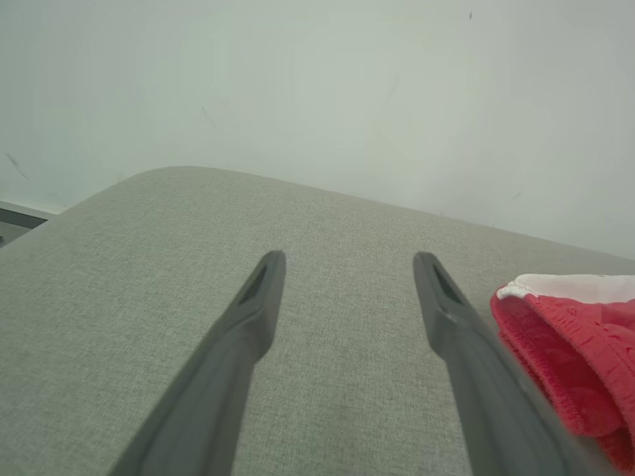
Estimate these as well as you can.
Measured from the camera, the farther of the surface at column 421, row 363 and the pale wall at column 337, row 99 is the pale wall at column 337, row 99.
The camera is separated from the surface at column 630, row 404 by fourteen centimetres.
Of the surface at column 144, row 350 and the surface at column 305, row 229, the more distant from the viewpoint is the surface at column 305, row 229.
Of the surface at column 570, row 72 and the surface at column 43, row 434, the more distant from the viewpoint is the surface at column 570, row 72.
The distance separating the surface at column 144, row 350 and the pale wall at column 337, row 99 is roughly forty-six centimetres.
